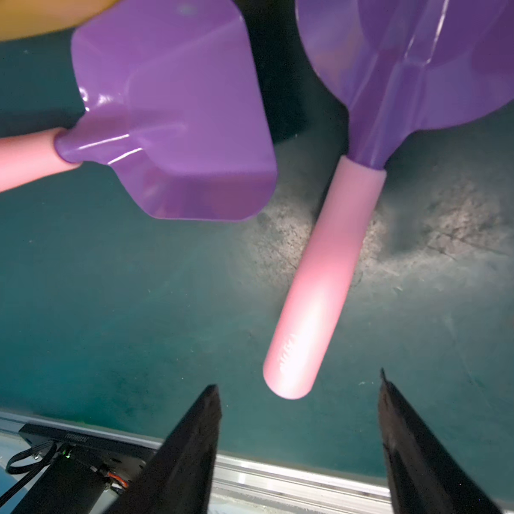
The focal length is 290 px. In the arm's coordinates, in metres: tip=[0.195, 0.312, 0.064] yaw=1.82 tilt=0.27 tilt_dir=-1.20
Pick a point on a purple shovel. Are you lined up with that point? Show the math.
Purple shovel: at (171, 124)
Where the gripper would land: (314, 339)
Gap right in the image: about -0.062 m
Gap up in the image: about 0.074 m
Image right, in the arm's axes = (cos(yaw), sin(yaw)) = (cos(1.82), sin(1.82)) = (-0.247, 0.969)
Image up, in the arm's axes = (-sin(yaw), cos(yaw)) = (-0.969, -0.247)
Move = gap right * image right + gap up * image up = -0.062 * (-0.247, 0.969) + 0.074 * (-0.969, -0.247) = (-0.056, -0.078) m
Target = tip + move = (0.195, 0.312) + (-0.056, -0.078) = (0.139, 0.234) m
Distance to move = sqrt((-0.056)^2 + (-0.078)^2) = 0.096 m
Lined up (within 0.02 m)? 0.096 >= 0.02, so no
